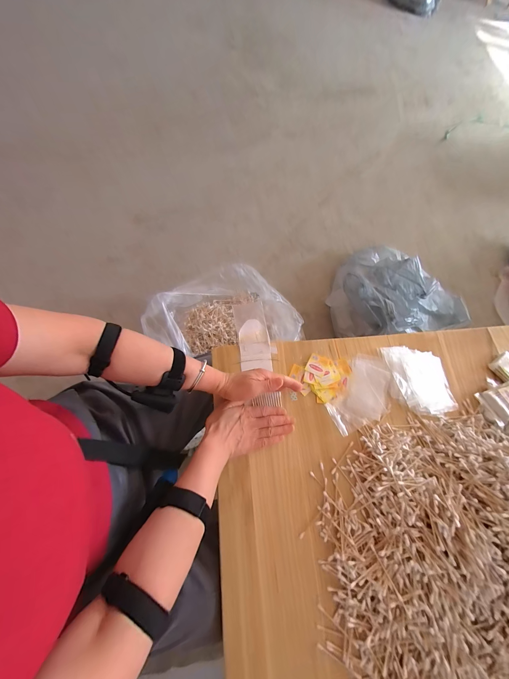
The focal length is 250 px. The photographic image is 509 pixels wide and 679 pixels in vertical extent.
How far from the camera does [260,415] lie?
17.94 inches

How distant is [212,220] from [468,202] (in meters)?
1.417

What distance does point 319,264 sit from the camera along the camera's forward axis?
4.176ft

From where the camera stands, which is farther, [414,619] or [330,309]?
[330,309]

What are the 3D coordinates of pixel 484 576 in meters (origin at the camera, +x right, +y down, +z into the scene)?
(0.318, 0.328, 0.348)

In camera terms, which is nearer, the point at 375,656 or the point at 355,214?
the point at 375,656

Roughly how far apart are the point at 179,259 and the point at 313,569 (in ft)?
4.977

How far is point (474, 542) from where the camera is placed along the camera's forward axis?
35.8 centimetres

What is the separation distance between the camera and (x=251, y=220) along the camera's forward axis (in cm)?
146.0

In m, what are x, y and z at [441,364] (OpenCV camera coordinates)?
(0.383, 0.052, 0.516)

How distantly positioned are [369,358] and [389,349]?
4.6 cm

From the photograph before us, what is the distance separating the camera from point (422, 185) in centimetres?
135.0

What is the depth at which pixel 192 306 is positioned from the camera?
97.6cm

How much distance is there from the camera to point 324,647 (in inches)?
14.06

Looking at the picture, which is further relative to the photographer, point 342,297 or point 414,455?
point 342,297

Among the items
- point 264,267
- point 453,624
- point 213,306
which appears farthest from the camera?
point 264,267

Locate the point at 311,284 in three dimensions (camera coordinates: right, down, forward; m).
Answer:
(0.301, -0.290, 1.323)

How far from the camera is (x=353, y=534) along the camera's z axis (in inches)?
15.91

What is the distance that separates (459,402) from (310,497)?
35.0 centimetres

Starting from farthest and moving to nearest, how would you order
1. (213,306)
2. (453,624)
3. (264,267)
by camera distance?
(264,267)
(213,306)
(453,624)

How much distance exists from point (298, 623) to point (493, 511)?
330 mm

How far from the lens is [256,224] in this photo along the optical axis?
1.464 m

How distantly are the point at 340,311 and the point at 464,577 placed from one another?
0.824 m
